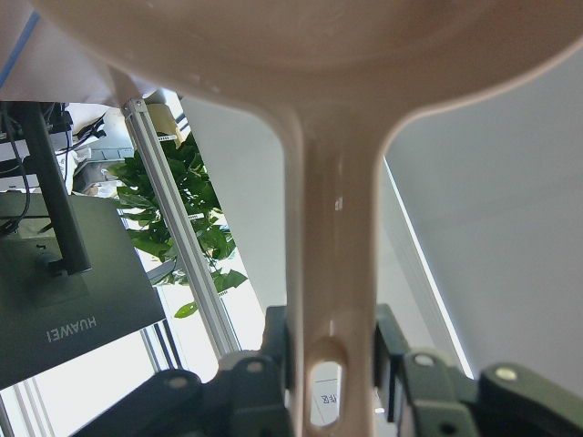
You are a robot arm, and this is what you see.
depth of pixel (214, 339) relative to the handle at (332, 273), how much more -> 59.2 centimetres
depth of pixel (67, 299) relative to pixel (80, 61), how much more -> 13.9 centimetres
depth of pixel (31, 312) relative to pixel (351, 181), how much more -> 51.7 centimetres
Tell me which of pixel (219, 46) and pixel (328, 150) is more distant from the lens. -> Pixel (219, 46)
